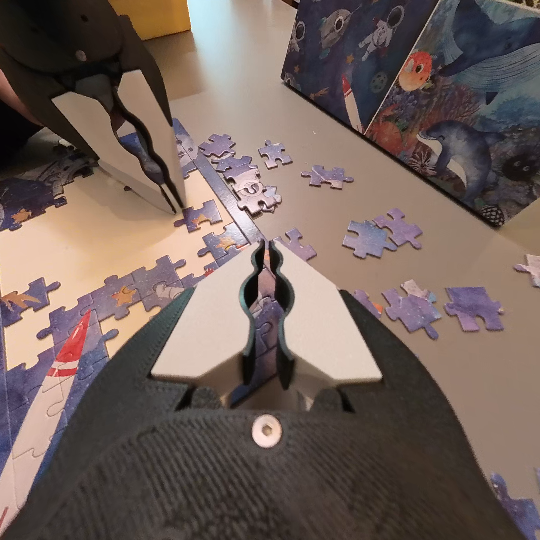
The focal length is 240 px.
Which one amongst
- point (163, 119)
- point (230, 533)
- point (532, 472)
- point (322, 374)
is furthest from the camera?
point (163, 119)

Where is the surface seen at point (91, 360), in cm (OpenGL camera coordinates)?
(-12.1, -6.1, -16.5)

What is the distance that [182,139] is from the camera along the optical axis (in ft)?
0.88

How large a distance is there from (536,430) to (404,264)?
0.12m

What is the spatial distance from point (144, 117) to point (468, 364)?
0.940 feet

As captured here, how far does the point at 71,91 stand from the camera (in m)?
0.16

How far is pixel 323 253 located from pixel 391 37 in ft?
0.67

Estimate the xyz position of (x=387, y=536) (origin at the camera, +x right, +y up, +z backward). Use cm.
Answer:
(1.8, -4.2, -3.9)

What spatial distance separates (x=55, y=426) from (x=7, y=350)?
7.0 centimetres

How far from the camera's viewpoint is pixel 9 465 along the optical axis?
141 millimetres

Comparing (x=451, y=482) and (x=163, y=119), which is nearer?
(x=451, y=482)

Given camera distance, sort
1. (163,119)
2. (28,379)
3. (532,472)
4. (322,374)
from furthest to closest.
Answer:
(163,119), (28,379), (532,472), (322,374)

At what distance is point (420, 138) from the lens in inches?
8.64

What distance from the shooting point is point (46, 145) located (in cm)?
26.9

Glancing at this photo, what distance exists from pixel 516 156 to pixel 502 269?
8.4 cm

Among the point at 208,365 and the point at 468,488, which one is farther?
the point at 208,365

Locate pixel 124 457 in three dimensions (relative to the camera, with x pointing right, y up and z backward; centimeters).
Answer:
(-2.8, -3.6, -4.7)

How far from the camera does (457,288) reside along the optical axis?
0.18 meters

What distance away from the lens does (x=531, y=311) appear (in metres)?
0.17

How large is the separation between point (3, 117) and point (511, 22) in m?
0.41

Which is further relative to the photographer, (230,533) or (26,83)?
(26,83)

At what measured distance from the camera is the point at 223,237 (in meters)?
0.21

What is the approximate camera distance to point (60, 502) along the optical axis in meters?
0.04
